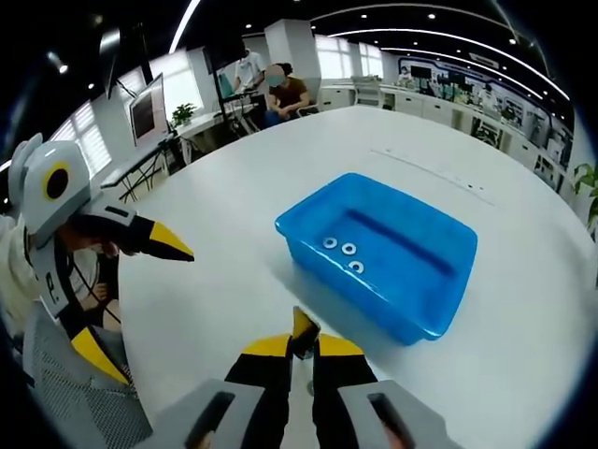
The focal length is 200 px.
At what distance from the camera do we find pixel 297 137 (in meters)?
0.514

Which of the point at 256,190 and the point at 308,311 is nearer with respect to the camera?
the point at 308,311

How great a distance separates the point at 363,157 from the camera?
37.1cm

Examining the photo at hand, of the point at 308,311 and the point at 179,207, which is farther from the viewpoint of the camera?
the point at 179,207

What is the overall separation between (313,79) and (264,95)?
57.7 centimetres

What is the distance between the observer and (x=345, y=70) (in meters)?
3.445

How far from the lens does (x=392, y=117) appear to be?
62.7 cm

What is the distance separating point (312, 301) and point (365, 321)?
0.053 m

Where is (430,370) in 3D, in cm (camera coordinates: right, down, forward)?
(10.9, 11.5, 11.1)

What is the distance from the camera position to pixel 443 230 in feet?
0.533

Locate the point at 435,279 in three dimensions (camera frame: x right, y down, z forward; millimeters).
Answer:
(139, 45, 168)

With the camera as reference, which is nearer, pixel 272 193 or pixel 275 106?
pixel 272 193

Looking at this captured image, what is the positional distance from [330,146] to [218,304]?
407mm

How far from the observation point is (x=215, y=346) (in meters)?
0.155

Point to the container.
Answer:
[364,297]

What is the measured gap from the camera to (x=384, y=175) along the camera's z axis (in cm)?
31.6

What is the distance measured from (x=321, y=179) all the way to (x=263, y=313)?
23.9 centimetres

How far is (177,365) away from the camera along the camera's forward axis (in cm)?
13.8
